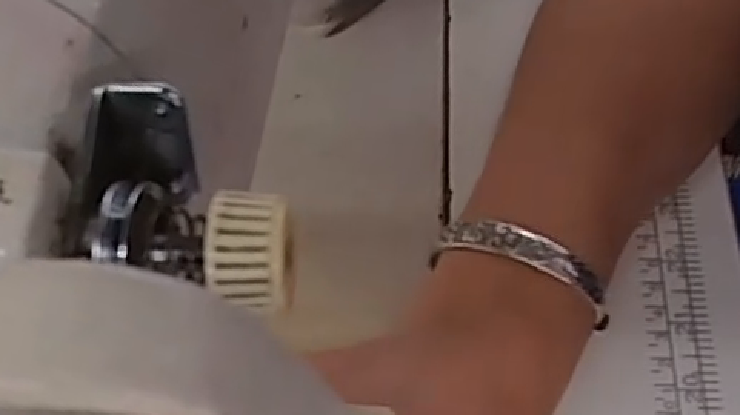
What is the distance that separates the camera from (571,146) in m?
0.292

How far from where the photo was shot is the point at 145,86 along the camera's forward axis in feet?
0.345

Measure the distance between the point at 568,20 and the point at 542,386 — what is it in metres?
0.138

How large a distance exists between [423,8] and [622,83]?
13.6 centimetres

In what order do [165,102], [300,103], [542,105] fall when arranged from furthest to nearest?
[300,103]
[542,105]
[165,102]

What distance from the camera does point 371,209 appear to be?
0.340 metres

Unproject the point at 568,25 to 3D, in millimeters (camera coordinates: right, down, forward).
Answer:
(72, -66, 311)

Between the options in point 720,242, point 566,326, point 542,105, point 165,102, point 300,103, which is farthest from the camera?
point 300,103

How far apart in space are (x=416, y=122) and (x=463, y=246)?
103 mm

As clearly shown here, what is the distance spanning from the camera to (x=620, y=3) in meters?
0.304

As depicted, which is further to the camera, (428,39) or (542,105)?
(428,39)

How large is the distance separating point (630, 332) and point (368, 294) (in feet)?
0.319

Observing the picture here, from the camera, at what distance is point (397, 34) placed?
0.399 m

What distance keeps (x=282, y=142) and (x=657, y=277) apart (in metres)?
0.161

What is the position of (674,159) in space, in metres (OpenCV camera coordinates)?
(0.110, -0.018, 0.309)

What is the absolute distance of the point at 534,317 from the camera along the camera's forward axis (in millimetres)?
250

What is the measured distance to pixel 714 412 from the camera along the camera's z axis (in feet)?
0.982

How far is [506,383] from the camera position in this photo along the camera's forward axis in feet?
0.791

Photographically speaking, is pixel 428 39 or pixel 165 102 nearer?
pixel 165 102

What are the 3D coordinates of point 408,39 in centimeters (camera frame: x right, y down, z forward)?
(1.8, -7.9, 40.1)

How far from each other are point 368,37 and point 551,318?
18.9cm

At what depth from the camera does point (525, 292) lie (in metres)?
0.258

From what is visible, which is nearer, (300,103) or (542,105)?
(542,105)
